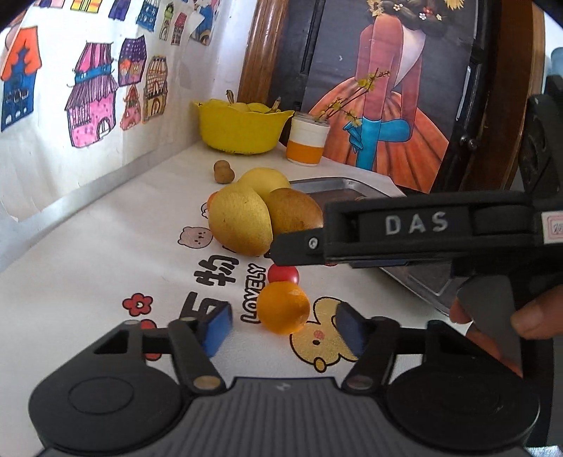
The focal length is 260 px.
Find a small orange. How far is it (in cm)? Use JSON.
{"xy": [283, 308], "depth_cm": 15.0}
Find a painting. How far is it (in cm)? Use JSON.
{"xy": [384, 88], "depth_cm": 72.9}
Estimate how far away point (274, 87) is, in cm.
74.3
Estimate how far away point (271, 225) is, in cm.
24.0
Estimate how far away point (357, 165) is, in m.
0.888
